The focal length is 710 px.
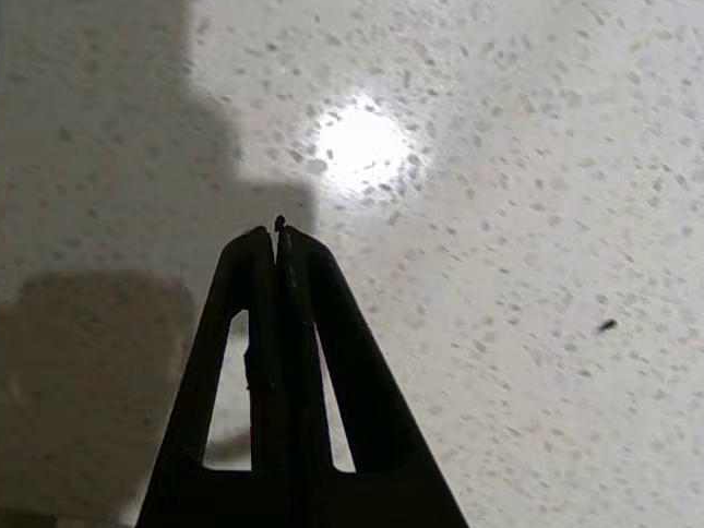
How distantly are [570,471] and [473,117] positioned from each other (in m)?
0.14

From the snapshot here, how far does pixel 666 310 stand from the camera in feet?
0.94

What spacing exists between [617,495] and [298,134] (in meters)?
0.19

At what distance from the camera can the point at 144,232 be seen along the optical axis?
0.25 metres

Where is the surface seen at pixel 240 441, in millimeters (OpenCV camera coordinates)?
(-43, 68, 271)

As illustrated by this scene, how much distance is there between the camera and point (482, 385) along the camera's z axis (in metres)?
0.28

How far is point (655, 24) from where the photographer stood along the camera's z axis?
267 millimetres

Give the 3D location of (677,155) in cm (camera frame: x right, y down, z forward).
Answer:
(11.2, -3.8, 27.7)

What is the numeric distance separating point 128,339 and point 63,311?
0.03 m

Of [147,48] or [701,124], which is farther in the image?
[701,124]

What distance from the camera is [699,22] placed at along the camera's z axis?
0.27 metres

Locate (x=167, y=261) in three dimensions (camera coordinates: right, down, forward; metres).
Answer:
(-0.068, -0.001, 0.257)

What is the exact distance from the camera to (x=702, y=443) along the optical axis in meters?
0.30

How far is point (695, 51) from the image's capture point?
0.27 meters

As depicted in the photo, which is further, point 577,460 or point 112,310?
point 577,460

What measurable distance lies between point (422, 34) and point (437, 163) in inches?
1.74

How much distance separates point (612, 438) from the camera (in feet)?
0.97

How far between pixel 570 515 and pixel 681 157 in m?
0.14

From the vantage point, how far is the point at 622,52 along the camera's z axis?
26.7 cm

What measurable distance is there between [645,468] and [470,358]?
0.08 m

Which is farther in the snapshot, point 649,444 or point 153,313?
point 649,444
